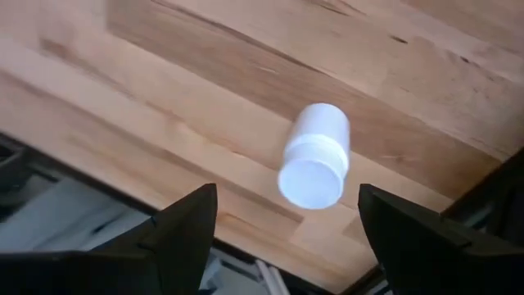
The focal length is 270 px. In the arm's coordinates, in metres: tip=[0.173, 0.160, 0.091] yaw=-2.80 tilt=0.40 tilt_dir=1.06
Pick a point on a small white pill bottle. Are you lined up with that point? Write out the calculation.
Small white pill bottle: at (315, 156)
Where the gripper would land: (310, 137)
Error right in the image ~ 0.005 m
Error up in the image ~ -0.005 m
Image right, in the arm's axes = (cos(yaw), sin(yaw)) = (cos(-2.80), sin(-2.80)) = (-0.942, -0.335)
Image up, in the arm's axes = (-sin(yaw), cos(yaw)) = (0.335, -0.942)
Move = error right * image right + error up * image up = 0.005 * (-0.942, -0.335) + (-0.005) * (0.335, -0.942) = (-0.006, 0.003) m
New position = tip + move = (0.173, 0.160) + (-0.006, 0.003) = (0.167, 0.163) m
Length of the move = sqrt((-0.006)**2 + 0.003**2) = 0.007 m
Lined up (within 0.02 m)? 0.007 < 0.02, so yes
